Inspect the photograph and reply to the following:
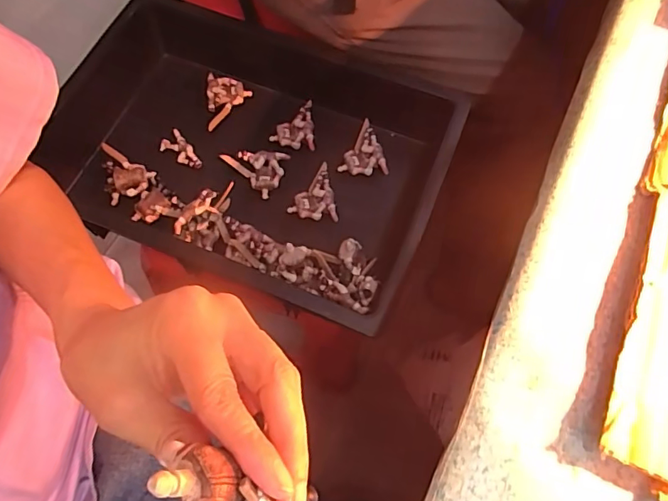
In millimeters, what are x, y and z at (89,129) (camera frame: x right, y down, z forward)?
(-333, -164, 648)

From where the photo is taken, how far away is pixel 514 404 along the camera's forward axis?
0.225m

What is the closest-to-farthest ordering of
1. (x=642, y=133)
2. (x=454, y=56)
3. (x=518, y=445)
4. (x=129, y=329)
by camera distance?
(x=129, y=329), (x=518, y=445), (x=642, y=133), (x=454, y=56)

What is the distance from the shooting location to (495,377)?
0.231 metres

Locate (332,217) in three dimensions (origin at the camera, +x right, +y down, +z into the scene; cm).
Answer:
(-0.2, -4.0, 58.5)

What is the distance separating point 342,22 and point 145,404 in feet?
1.697

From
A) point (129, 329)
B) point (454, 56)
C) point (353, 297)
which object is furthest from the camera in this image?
point (454, 56)

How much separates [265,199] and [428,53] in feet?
0.853

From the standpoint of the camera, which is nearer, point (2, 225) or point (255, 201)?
point (2, 225)

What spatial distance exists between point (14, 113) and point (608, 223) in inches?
13.53

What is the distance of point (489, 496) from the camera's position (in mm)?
209

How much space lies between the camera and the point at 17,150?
0.301 meters

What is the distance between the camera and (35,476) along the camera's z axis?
341 mm

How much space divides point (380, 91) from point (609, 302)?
0.433m

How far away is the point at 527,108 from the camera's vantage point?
22.77 inches

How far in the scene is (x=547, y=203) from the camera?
0.268 meters

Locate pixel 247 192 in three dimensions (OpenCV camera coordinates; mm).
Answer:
(-110, -74, 609)

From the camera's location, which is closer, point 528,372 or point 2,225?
point 528,372

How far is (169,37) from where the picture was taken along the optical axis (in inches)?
25.46

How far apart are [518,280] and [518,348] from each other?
36 mm

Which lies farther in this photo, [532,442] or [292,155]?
[292,155]

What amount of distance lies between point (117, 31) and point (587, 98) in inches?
22.48

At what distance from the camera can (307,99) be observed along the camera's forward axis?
0.661 metres
